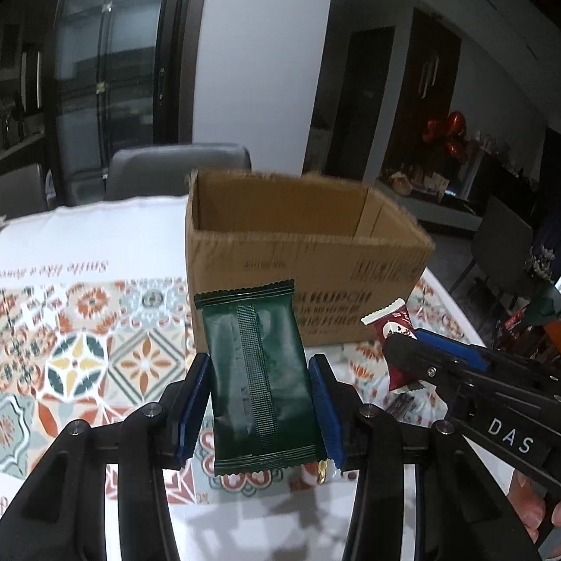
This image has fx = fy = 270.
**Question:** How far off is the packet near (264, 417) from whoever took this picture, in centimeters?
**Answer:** Approx. 10.4 centimeters.

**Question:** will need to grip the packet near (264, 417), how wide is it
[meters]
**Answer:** Approx. 0.043 meters.

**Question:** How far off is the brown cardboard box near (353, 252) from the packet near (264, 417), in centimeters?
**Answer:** Approx. 14.8 centimeters.

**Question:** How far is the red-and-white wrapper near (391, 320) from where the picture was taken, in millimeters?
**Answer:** Approx. 166 millimeters.

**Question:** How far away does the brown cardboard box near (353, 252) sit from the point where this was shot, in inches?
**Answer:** Approx. 7.9 inches.

